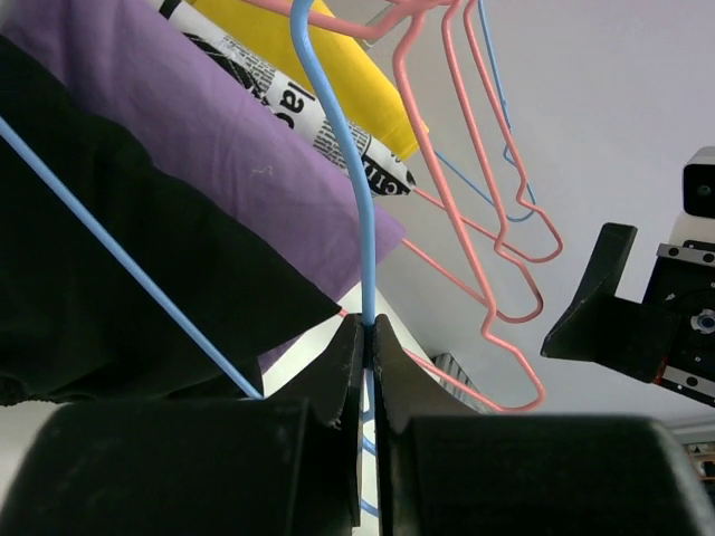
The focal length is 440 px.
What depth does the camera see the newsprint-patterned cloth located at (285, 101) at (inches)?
Around 11.7 inches.
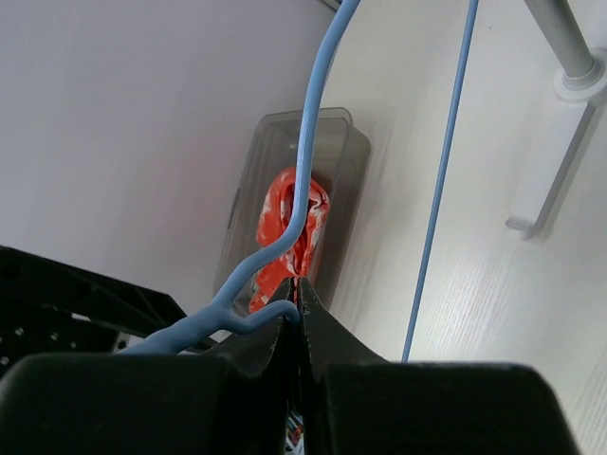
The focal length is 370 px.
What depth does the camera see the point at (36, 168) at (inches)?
Around 24.2 inches.
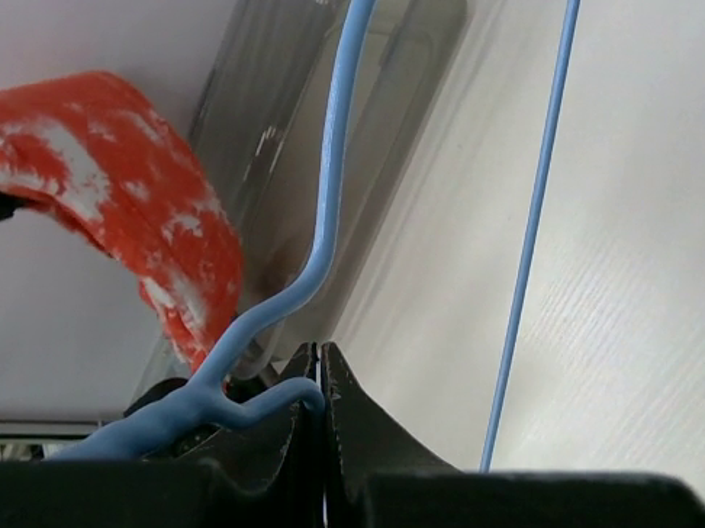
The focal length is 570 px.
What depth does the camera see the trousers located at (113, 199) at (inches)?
Around 18.7 inches.
